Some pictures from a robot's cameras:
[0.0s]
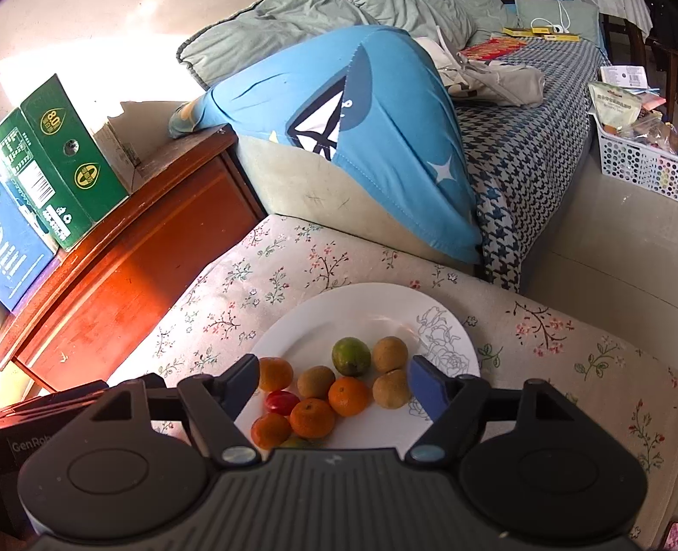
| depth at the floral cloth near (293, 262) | 0.379 m |
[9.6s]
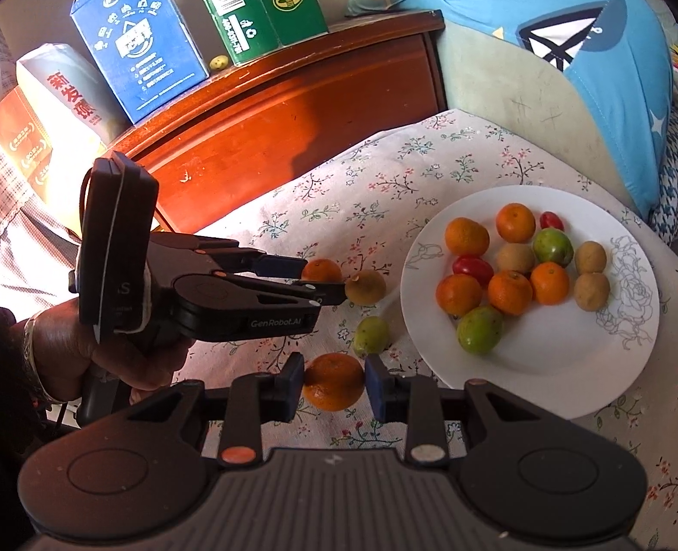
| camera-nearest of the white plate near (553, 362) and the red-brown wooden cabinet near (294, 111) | the white plate |
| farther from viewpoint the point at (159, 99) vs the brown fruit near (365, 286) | the point at (159, 99) |
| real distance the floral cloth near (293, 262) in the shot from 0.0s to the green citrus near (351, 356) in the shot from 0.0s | 0.178 m |
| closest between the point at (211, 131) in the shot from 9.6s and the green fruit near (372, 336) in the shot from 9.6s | the green fruit near (372, 336) in the shot from 9.6s |
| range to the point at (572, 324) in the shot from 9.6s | 0.173 m |
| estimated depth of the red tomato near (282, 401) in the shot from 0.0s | 0.232 m |
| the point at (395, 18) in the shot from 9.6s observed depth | 0.300 m |
